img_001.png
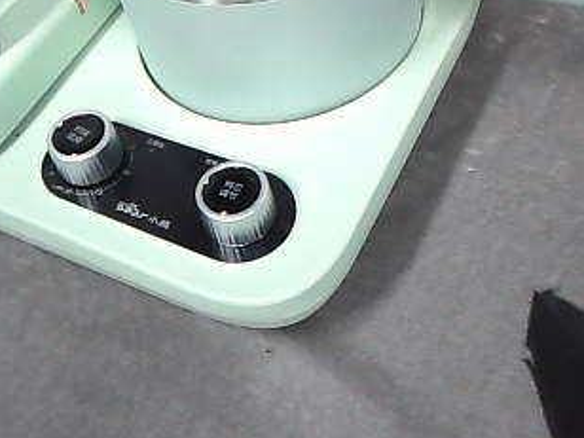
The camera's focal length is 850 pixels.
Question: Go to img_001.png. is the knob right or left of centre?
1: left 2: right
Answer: 1

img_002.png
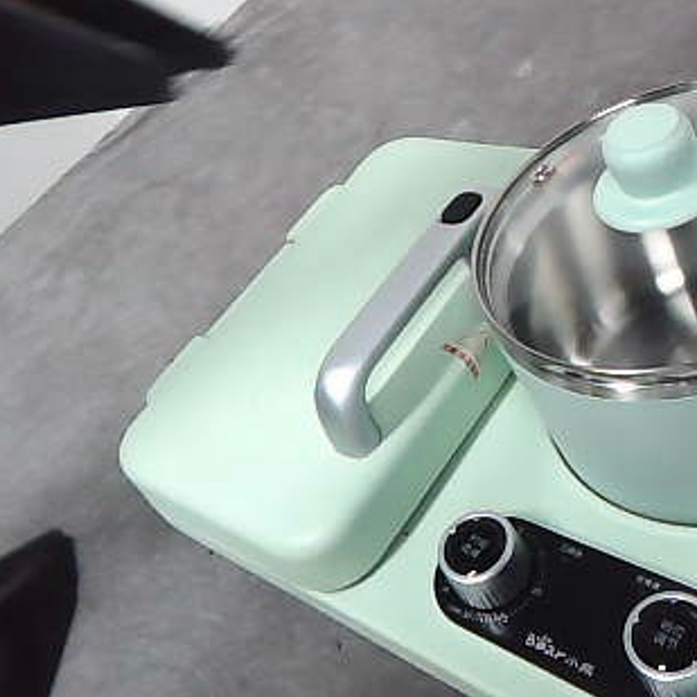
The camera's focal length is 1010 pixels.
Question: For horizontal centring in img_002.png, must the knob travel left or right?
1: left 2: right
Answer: 1

